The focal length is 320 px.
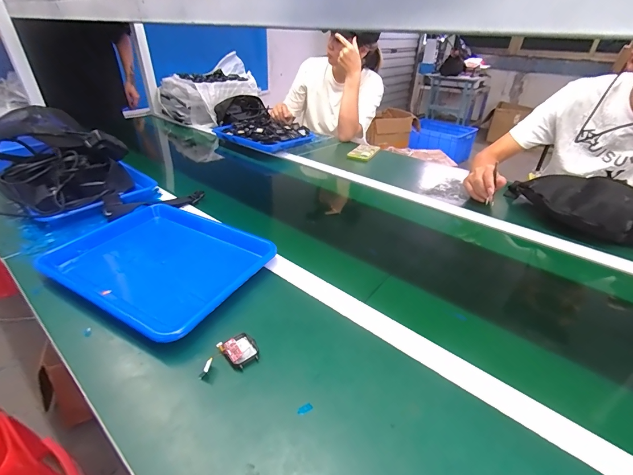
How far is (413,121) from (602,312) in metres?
2.097

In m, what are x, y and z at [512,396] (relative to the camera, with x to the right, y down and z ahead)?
(0.229, 0.185, 0.377)

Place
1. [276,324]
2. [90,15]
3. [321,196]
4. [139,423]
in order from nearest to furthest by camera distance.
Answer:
[139,423], [276,324], [90,15], [321,196]

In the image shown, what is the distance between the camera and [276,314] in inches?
18.85

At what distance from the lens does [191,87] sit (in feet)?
4.159

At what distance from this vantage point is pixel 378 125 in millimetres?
2471

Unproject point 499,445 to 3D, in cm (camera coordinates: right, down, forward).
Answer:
(18.9, 21.5, 33.4)

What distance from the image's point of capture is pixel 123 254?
602mm

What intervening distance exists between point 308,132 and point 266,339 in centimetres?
87.2

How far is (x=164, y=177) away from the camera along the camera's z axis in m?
1.353

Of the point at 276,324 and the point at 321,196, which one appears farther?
the point at 321,196

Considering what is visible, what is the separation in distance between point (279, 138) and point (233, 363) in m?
0.814

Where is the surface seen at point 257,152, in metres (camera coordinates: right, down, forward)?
(-0.203, -0.291, 1.102)

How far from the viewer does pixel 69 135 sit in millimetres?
726

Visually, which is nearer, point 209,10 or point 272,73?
point 209,10

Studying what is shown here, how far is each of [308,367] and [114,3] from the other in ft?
2.402

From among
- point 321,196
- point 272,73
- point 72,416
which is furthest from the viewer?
point 272,73

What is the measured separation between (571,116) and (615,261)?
0.452 metres

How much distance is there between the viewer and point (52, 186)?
2.267 ft

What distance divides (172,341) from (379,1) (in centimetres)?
45.0

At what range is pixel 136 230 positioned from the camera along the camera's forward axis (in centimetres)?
64.2

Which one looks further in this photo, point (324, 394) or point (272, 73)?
point (272, 73)

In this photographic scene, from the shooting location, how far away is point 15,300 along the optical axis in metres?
1.439
